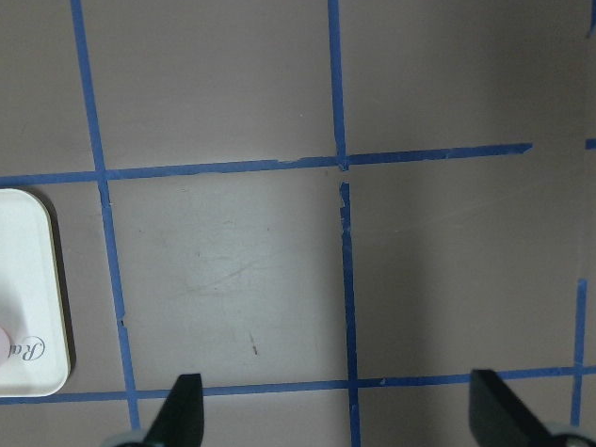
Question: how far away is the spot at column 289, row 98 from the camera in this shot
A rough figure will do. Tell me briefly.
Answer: Estimated at 17 inches.

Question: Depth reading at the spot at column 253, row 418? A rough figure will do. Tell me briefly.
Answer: Maybe 19 inches.

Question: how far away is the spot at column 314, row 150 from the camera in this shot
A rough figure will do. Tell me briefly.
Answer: 17 inches or so.

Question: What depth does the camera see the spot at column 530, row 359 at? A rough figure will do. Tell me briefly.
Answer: I'd say 18 inches.

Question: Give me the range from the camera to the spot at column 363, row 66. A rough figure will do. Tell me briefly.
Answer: It's about 16 inches away.

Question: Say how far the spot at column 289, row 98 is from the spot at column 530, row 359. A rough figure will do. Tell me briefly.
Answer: The distance is about 15 inches.

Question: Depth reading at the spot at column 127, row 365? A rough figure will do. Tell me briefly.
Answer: Depth: 19 inches.

